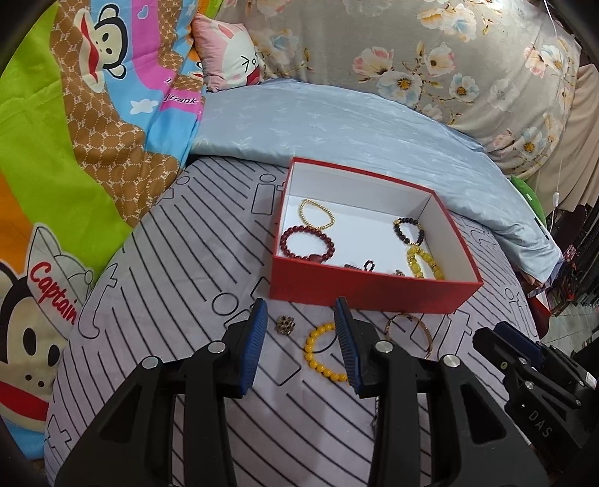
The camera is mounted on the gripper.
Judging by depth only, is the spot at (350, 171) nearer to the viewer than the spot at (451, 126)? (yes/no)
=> Yes.
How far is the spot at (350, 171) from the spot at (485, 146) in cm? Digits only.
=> 117.9
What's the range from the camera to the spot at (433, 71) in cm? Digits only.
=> 71.7
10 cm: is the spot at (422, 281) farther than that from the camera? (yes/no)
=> Yes.
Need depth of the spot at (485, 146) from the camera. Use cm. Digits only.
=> 87.0
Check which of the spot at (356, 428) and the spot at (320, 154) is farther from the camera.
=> spot at (320, 154)
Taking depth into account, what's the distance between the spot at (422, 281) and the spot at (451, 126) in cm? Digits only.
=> 120.0
